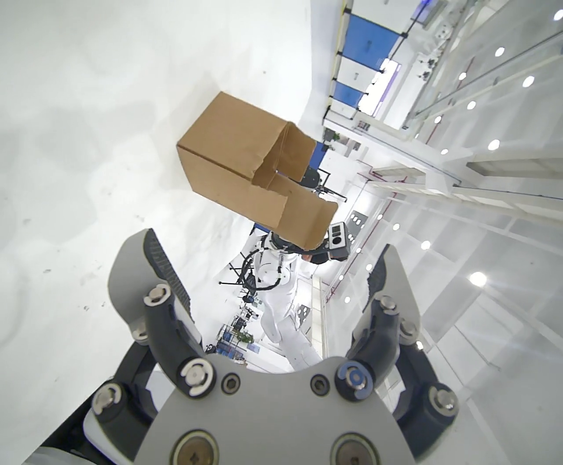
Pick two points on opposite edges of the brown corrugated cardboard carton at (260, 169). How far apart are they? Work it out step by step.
Actual size ≈ 11.1 cm
Edges: (238, 212), (286, 121)
Size in pixels = √((286 − 238)² + (212 − 121)²) = 103 px
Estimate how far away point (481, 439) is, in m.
3.431
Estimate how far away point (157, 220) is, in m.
0.220
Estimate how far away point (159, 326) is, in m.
0.066
